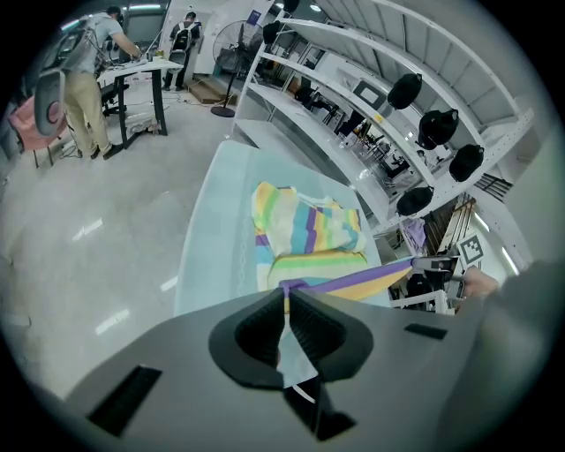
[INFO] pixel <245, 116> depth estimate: 193.2 centimetres
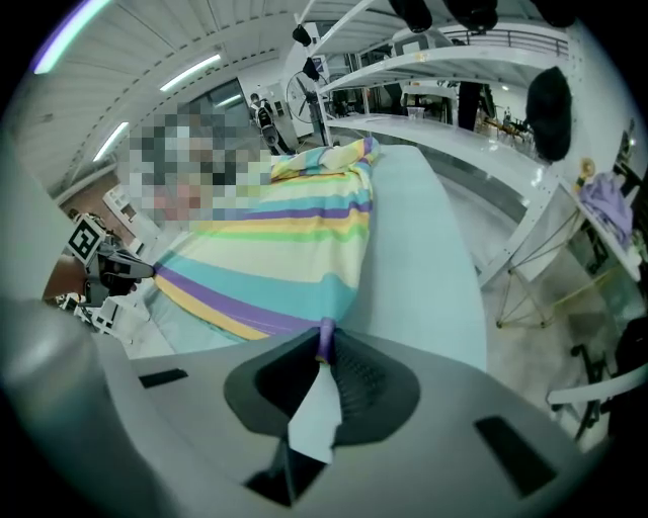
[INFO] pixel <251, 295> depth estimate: 15.0 centimetres
